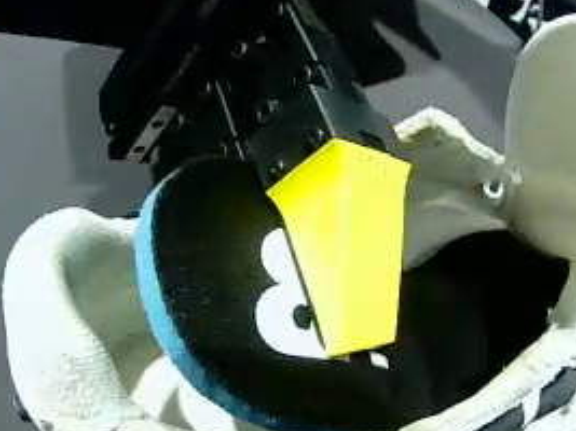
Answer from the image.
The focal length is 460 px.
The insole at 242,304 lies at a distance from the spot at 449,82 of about 0.338 meters.
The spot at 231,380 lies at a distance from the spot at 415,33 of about 0.424 meters.
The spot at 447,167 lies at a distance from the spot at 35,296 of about 0.111 meters.
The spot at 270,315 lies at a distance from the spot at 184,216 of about 0.024 meters.
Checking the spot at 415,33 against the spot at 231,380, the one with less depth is the spot at 231,380.
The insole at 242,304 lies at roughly 0.079 meters from the camera.
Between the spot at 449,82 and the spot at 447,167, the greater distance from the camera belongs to the spot at 449,82.
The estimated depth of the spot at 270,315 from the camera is 0.081 meters.
